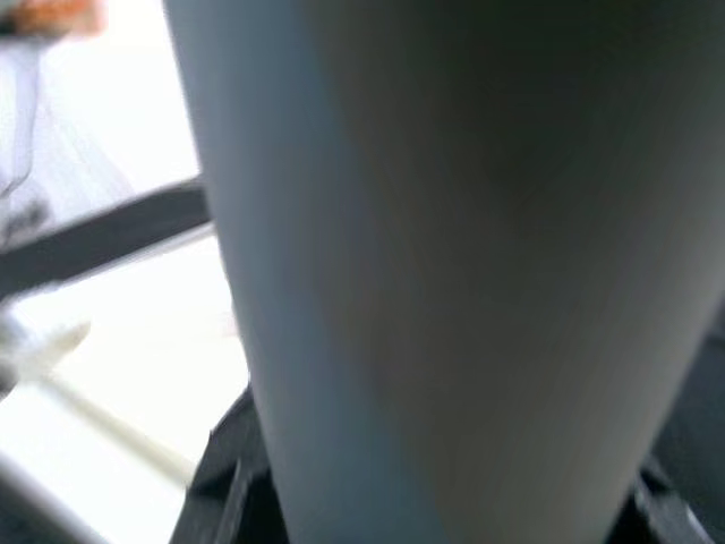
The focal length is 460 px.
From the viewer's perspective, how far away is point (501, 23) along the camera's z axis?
1.61 inches

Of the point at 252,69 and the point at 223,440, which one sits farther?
the point at 223,440

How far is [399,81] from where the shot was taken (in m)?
0.044

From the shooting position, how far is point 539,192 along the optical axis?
0.044 meters

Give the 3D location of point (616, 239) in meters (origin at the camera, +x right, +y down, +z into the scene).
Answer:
(0.025, -0.003, 0.046)

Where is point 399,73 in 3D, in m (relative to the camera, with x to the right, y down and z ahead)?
(0.003, -0.018, 0.043)

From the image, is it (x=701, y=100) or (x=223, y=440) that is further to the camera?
(x=223, y=440)

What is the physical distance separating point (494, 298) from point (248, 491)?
0.044 meters

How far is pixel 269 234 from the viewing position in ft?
0.172

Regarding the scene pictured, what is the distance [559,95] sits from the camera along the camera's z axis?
1.68 inches

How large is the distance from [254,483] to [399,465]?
0.022 m

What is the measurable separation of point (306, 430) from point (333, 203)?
32 mm

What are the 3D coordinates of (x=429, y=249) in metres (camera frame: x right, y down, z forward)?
(0.007, -0.002, 0.047)

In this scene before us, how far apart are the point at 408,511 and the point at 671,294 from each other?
0.042 m

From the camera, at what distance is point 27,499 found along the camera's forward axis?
240mm

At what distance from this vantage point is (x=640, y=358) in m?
0.053

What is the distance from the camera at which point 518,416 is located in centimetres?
5.2

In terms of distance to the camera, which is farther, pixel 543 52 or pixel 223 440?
pixel 223 440

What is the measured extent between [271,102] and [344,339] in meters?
0.027

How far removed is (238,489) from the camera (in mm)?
65

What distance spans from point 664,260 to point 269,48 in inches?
1.80
